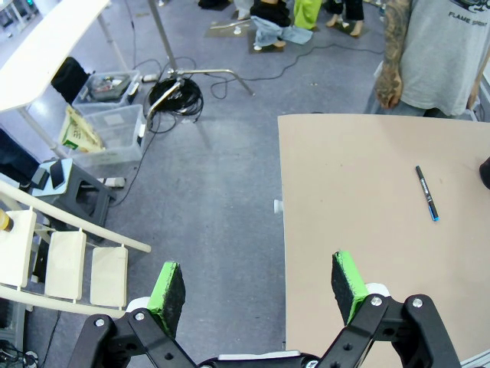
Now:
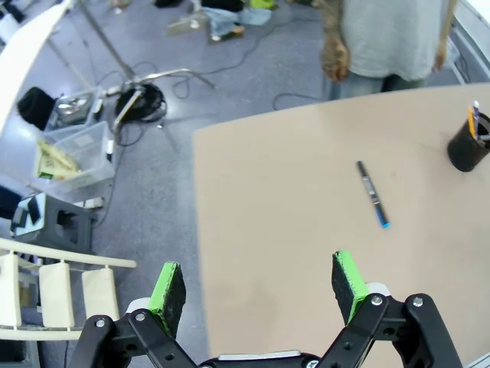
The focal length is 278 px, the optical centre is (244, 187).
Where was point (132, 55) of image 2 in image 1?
[172, 48]
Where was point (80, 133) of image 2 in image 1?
[111, 111]
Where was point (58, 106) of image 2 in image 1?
[91, 81]
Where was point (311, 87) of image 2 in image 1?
[344, 109]
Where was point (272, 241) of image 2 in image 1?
[348, 218]
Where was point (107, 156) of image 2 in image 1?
[138, 138]
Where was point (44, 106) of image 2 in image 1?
[77, 78]
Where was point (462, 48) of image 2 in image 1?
[482, 98]
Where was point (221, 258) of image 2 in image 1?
[303, 228]
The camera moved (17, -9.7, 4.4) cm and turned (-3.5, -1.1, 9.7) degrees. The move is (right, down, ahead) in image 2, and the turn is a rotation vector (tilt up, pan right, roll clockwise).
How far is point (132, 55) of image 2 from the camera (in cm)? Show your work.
Match in image 1: (172, 48)
Lens distortion: too large to triangulate
Depth by eye: about 214.2 cm
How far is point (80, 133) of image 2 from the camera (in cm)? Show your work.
Match in image 1: (111, 111)
Lens distortion: too large to triangulate
Depth by eye: about 166.4 cm
